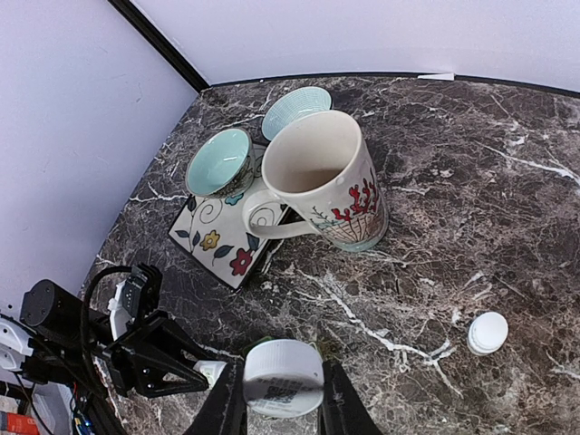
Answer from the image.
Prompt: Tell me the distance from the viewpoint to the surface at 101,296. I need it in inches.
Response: 22.5in.

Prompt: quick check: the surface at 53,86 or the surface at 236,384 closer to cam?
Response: The surface at 236,384.

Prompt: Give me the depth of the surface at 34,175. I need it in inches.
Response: 21.4in.

